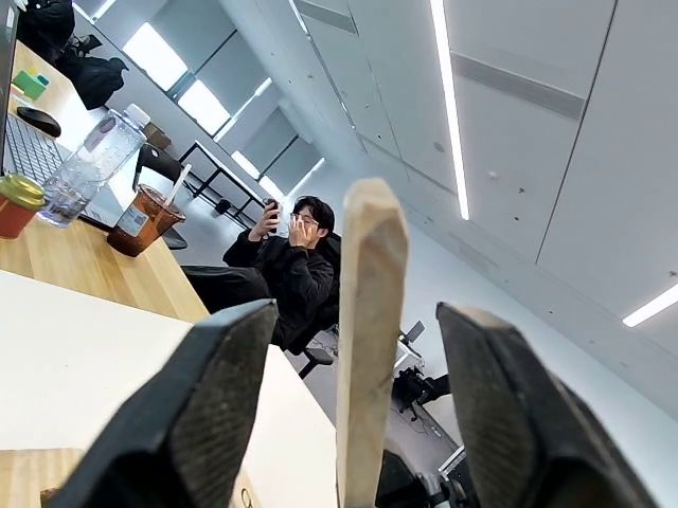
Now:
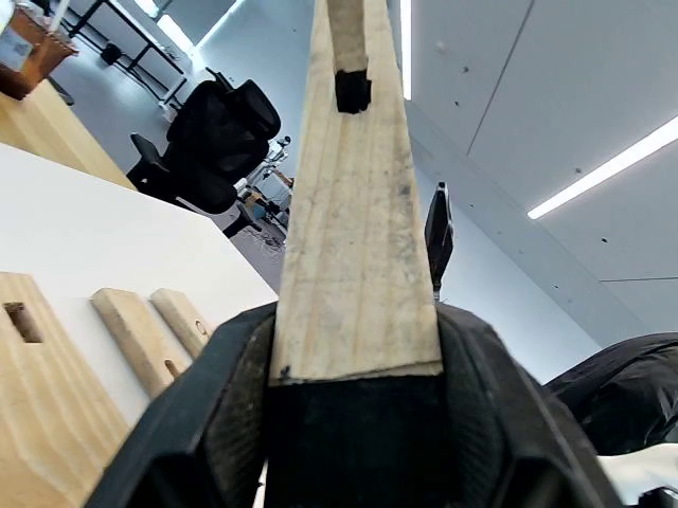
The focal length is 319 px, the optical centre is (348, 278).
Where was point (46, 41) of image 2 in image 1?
[160, 213]
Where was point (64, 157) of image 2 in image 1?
[158, 302]
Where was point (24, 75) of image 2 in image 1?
[141, 237]
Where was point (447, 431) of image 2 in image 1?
on the gripper
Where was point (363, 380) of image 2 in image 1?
moved
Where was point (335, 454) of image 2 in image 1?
moved
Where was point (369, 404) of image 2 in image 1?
moved
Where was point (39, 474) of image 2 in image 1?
out of view
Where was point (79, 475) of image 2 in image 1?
out of view
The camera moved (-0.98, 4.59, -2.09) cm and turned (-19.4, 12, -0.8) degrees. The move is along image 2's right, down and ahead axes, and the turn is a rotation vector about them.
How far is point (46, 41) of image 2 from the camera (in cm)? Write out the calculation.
In image 1: (160, 213)
Lens distortion: too large to triangulate
Depth ≈ 46.7 cm
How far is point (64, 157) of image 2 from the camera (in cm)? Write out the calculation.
In image 1: (158, 302)
Lens distortion: small
Without the rotation = (158, 302) rotated by (19.4, -12, 0.8) degrees = (43, 182)
Shift in y = 182 - 157 = 25 px
Pixels from centre = 182 - 278 = -96 px
Depth = (focal length · move down - pixels from centre · move ahead) / shift = (319 · 4.59 - (-96) · (-2.09)) / 25 = (1464.21 - 200.64) / 25 = 1263.57 / 25 = 50.5 cm
